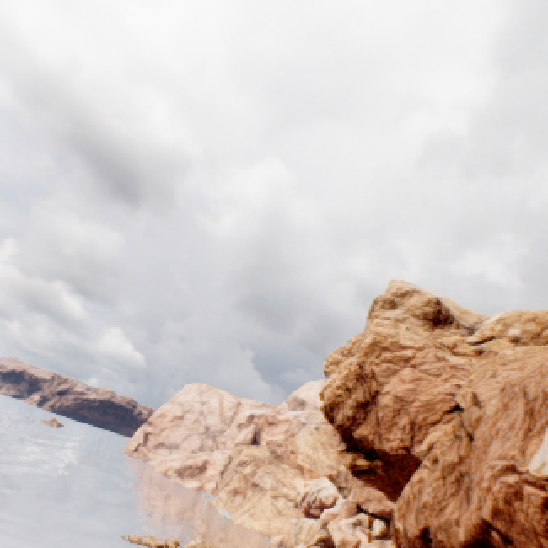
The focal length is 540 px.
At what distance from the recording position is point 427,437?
49.7 metres

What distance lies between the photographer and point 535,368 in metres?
20.0

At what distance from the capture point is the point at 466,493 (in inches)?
769

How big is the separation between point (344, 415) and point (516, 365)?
3475 centimetres

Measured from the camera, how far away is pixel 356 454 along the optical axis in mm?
57414

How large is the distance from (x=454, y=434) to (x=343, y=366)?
36.9 m

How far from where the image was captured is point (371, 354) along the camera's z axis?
57.9m

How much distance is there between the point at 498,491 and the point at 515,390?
4.25 metres

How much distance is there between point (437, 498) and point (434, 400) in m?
29.9

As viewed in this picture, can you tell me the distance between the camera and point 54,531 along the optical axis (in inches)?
2201

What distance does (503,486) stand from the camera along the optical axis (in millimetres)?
16584

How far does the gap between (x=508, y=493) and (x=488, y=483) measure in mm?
929

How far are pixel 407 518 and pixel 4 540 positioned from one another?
43.5m

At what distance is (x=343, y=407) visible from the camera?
192 ft

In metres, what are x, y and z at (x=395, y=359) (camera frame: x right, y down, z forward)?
(11.90, 9.24, 56.78)

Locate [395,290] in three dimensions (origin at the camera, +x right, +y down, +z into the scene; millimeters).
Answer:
(14634, 2869, 71804)

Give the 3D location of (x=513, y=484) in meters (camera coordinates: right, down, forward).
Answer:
(6.84, 6.27, 16.25)

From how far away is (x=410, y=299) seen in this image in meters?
70.6
